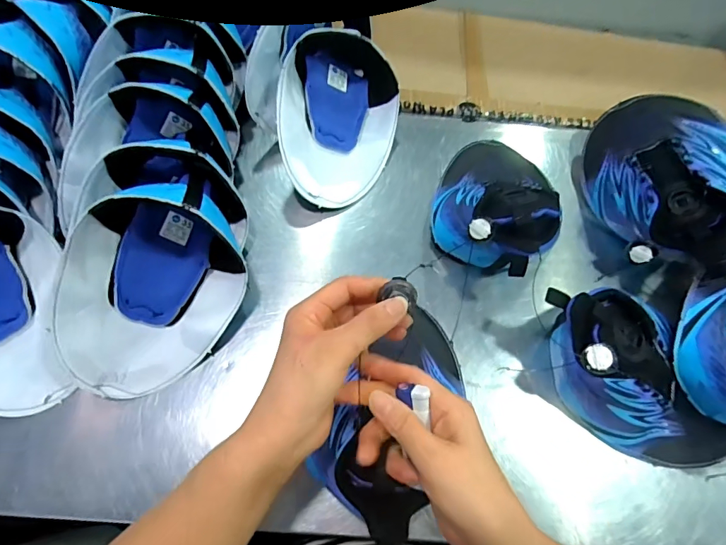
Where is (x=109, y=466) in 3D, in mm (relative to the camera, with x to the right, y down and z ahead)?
(-230, 176, 395)

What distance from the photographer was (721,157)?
1.465ft

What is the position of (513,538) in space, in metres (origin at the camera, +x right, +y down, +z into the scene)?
(0.086, 0.153, 0.251)

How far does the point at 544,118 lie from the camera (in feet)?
1.952

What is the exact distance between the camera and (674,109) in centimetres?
49.4

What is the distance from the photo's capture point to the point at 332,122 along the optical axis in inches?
20.87

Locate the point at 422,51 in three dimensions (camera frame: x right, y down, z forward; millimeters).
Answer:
(93, -345, 681)

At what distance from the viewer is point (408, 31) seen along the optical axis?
0.701 meters

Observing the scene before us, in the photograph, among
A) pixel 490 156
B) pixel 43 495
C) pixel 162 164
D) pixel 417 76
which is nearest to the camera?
pixel 43 495

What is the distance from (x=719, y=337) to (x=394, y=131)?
1.333ft

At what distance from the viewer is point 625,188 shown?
0.492m

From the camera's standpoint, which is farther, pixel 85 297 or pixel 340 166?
pixel 340 166

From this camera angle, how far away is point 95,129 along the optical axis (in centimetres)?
45.2

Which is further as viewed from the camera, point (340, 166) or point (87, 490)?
point (340, 166)

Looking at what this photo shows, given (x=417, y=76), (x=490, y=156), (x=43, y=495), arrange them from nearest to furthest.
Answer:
(x=43, y=495), (x=490, y=156), (x=417, y=76)

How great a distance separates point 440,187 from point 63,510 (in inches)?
19.66

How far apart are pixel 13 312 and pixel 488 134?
57.2 cm

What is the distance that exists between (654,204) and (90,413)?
0.602 m

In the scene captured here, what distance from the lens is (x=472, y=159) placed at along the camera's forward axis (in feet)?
1.849

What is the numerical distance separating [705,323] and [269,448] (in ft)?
1.365

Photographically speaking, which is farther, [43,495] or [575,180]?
[575,180]

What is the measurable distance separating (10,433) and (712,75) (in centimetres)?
97.1

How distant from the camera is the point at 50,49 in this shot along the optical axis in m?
0.479
